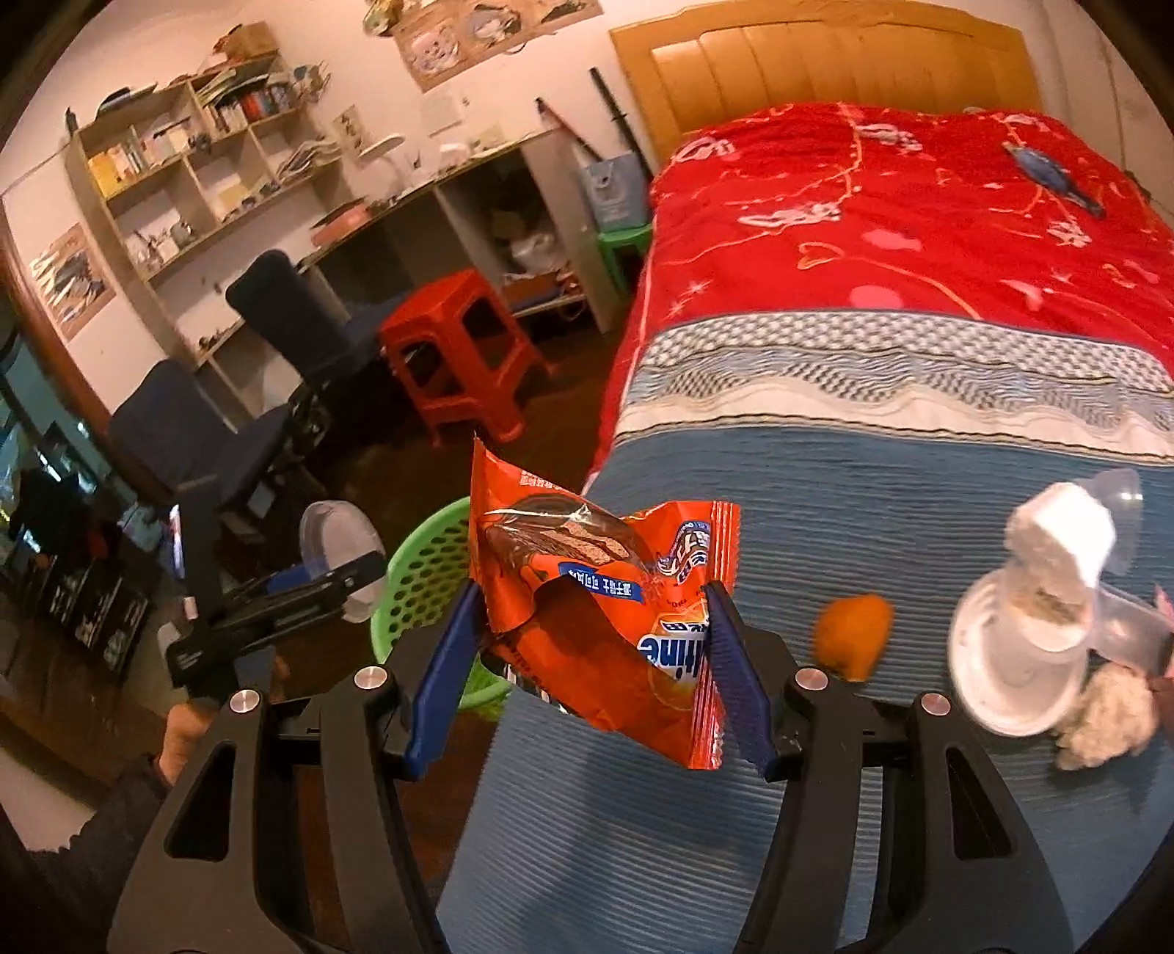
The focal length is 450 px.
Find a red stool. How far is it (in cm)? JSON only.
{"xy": [434, 316], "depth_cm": 110.7}
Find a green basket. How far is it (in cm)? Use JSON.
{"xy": [425, 571], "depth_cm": 56.5}
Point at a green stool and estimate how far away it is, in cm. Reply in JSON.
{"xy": [629, 240], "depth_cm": 151.3}
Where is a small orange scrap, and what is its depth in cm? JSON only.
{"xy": [853, 627], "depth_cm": 18.6}
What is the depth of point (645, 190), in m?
1.444
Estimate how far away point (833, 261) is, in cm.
45.7
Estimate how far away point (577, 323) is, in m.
1.655
